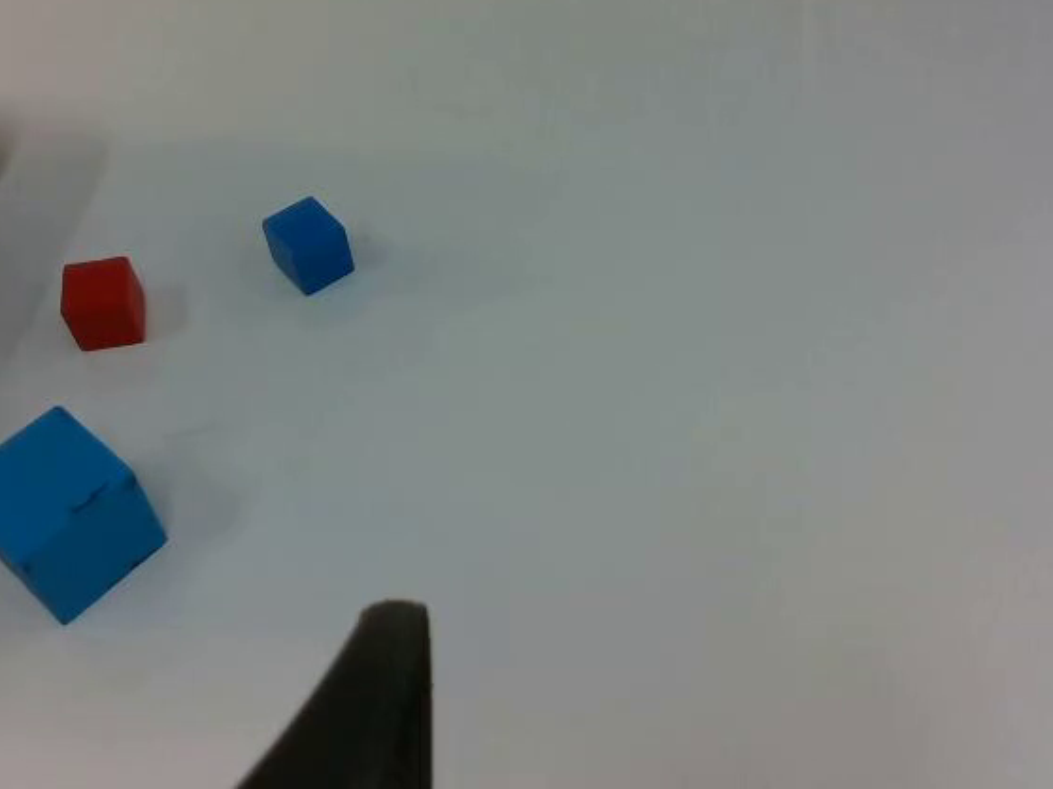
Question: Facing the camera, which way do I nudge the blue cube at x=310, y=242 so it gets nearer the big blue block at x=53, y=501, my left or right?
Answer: Right.

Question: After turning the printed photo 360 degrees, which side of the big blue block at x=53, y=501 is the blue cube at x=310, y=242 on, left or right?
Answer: Right.

